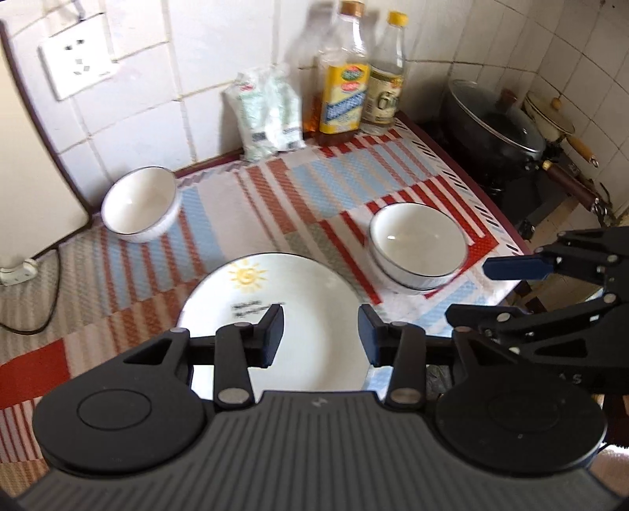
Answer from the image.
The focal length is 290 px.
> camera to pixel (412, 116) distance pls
64.7 centimetres.
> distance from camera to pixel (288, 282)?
33.6 centimetres.
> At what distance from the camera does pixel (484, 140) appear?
46.5 centimetres.
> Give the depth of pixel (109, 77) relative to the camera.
25.6 centimetres.
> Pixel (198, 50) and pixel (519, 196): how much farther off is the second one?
28.4 centimetres.
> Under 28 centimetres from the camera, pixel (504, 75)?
No.
